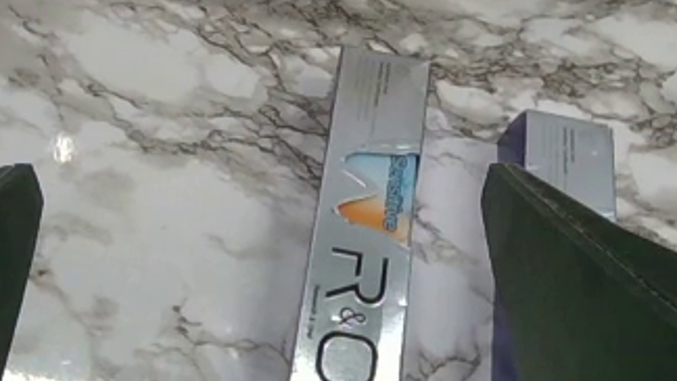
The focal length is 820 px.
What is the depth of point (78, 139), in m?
0.424
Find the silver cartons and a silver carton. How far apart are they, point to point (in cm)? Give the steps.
Silver cartons: pixel (573, 151), depth: about 41.3 cm
Silver carton: pixel (364, 239), depth: about 37.4 cm
Difference in the image plane: about 11.5 cm
Depth difference = 41.3 - 37.4 = 3.9 cm
Straight-line distance = sqrt(difference in the image plane^2 + depth difference^2) = sqrt(11.5^2 + 3.9^2) = 12.1 cm
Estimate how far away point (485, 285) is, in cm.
41.2
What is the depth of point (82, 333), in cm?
37.5
